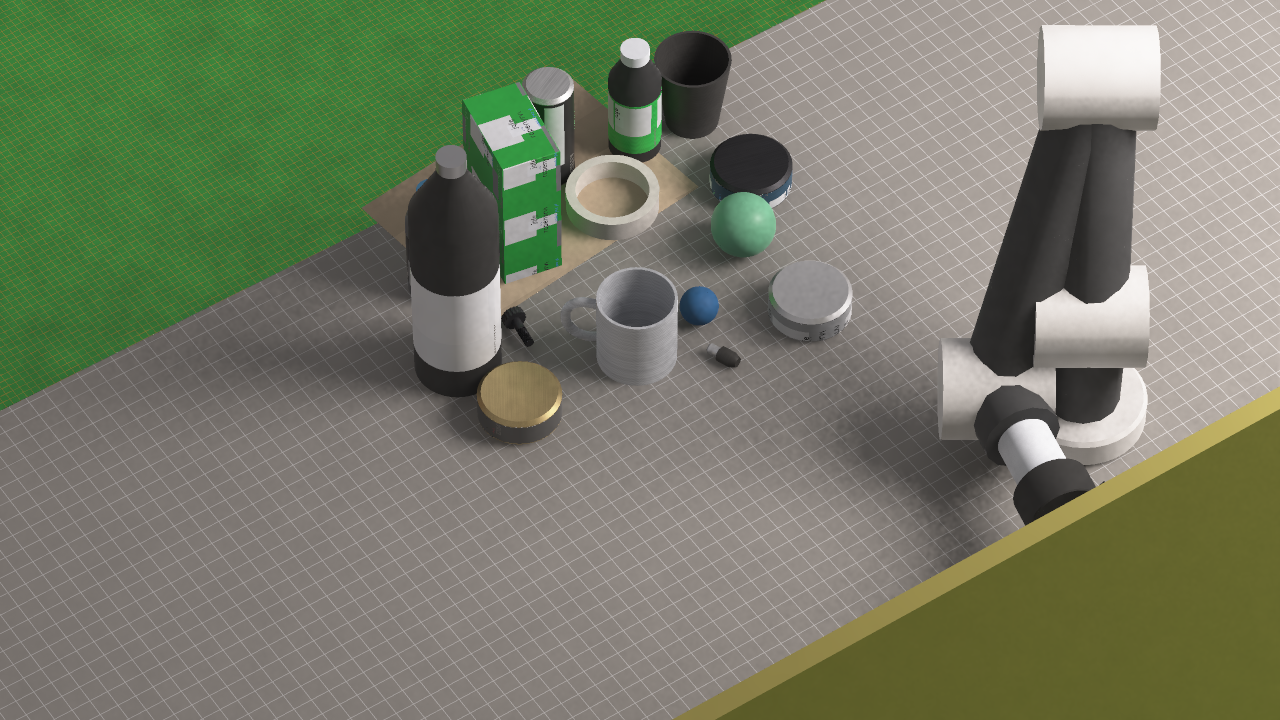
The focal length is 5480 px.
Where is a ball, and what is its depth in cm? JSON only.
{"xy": [743, 224], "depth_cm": 554.8}
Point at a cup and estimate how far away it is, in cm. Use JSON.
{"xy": [693, 81], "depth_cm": 571.7}
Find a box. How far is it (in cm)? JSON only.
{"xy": [517, 177], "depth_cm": 545.7}
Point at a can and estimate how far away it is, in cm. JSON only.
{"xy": [751, 168], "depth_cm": 562.8}
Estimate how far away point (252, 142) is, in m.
6.71
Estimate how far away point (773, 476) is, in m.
5.41
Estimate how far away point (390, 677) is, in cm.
525.5
